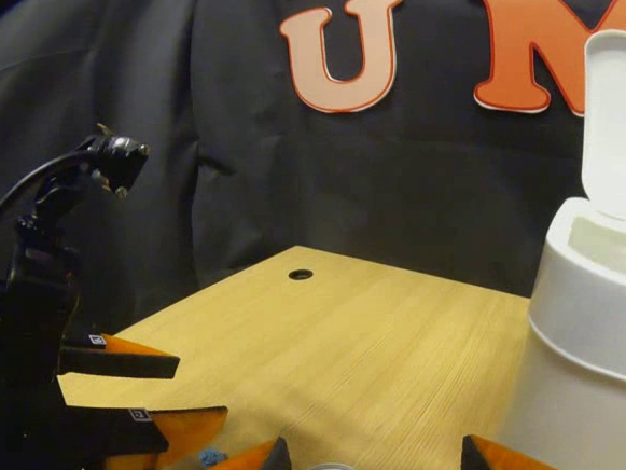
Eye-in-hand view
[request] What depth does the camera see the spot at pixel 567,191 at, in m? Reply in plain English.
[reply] The camera sees the spot at pixel 567,191 at a depth of 0.412 meters.
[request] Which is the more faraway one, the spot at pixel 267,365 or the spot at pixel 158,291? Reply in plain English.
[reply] Measured from the camera, the farther of the spot at pixel 267,365 and the spot at pixel 158,291 is the spot at pixel 158,291.
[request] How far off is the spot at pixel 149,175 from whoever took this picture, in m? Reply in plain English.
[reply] Looking through the camera, the spot at pixel 149,175 is about 0.709 meters away.
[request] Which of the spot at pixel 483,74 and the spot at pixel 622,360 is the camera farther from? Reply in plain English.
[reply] In terms of distance to the camera, between the spot at pixel 483,74 and the spot at pixel 622,360 the larger belongs to the spot at pixel 483,74.
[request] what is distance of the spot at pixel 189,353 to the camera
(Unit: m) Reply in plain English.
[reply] The z-distance from the camera to the spot at pixel 189,353 is 0.500 meters.
